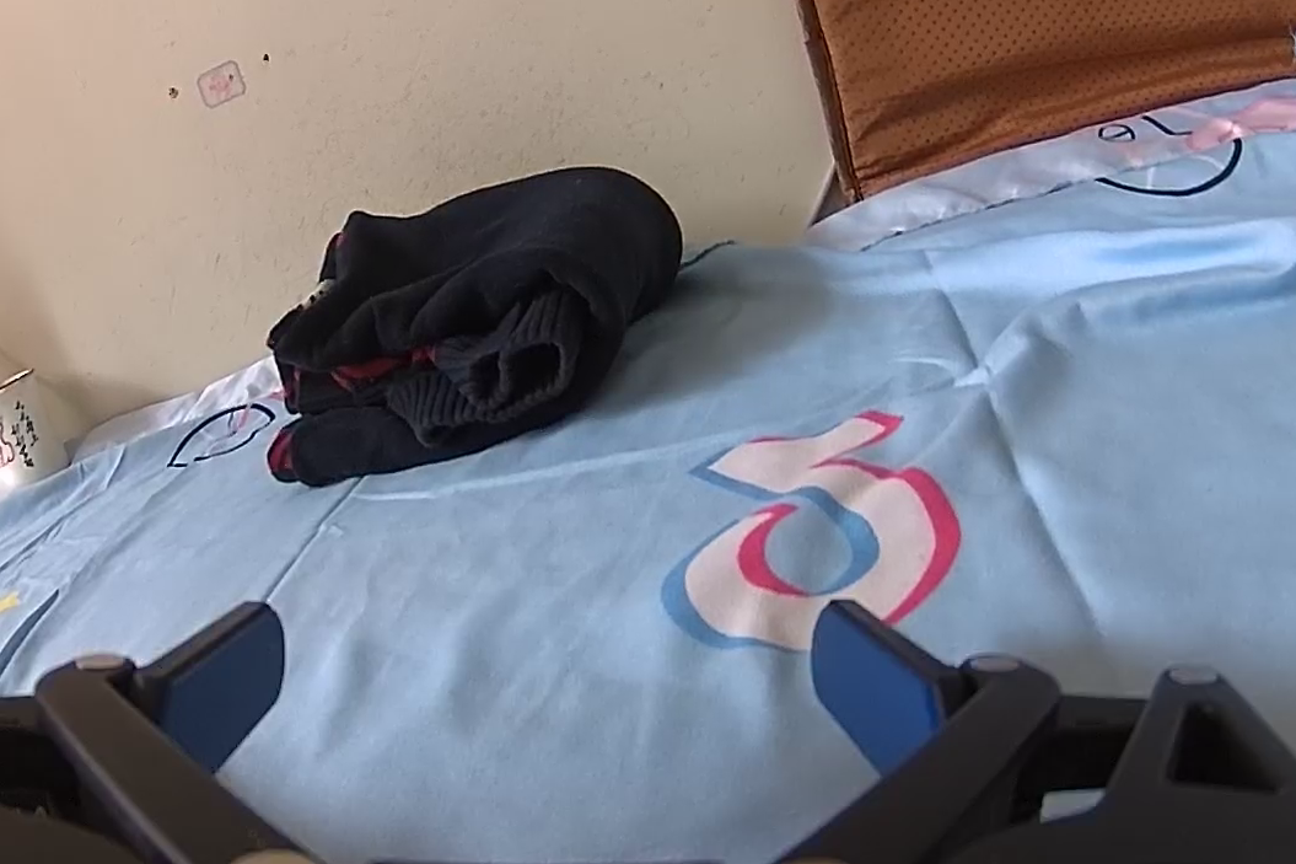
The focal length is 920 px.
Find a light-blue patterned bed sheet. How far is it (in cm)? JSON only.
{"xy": [1230, 408], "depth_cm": 19.1}
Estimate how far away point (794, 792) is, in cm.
15.5
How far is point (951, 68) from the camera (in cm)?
46.6
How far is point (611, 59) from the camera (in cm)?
53.1
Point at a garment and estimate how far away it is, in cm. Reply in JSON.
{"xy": [466, 325], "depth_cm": 38.4}
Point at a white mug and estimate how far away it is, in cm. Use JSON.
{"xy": [9, 435], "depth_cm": 64.1}
